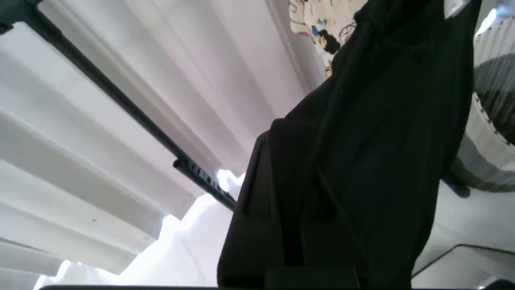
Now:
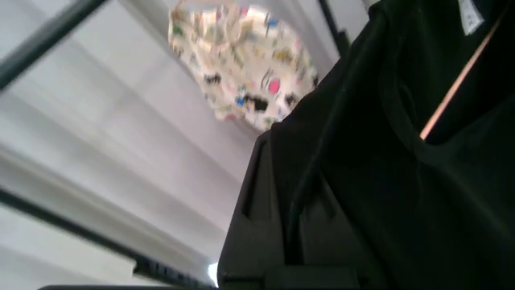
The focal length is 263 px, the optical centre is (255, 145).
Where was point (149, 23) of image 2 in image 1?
out of view
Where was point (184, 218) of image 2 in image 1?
[213, 127]
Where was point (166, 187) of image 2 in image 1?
[206, 94]
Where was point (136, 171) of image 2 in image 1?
[183, 70]
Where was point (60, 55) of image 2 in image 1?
out of view
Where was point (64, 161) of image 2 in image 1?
[121, 40]
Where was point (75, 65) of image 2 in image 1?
out of view
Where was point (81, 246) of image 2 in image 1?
[121, 124]
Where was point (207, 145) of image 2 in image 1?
[255, 65]
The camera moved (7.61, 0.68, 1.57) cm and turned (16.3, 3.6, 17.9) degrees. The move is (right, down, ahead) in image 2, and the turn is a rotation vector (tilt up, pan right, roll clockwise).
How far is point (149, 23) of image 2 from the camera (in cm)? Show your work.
Match in image 1: out of view, so can't triangulate
Estimated depth ~ 80.2 cm
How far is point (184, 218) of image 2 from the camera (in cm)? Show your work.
Match in image 1: (213, 127)
Lens distortion: small
Without the rotation = (213, 127) rotated by (-16.3, -3.6, -17.9) degrees = (203, 219)
Parallax in x = 203 - 184 = 19 px
Pixels from centre = 203 - 255 = -52 px
Depth = (focal length * move right - pixels from centre * move ahead) / parallax = (263 * 7.61 - (-52) * 1.57) / 19 = (2001.43 - (-81.64)) / 19 = 2083.07 / 19 = 109.6 cm
